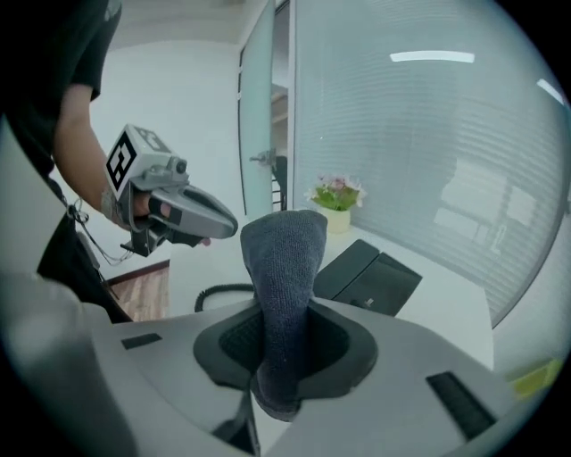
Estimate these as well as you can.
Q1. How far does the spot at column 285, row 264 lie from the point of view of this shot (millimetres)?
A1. Around 94 mm

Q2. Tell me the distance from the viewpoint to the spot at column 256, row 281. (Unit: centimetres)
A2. Around 9.3 cm

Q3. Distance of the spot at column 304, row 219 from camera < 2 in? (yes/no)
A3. No

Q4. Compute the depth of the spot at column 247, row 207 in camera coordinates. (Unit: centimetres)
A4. Around 157.4 cm

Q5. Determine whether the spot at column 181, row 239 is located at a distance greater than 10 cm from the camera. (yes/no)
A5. Yes

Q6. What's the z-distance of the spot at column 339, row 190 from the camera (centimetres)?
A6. Around 41.7 cm

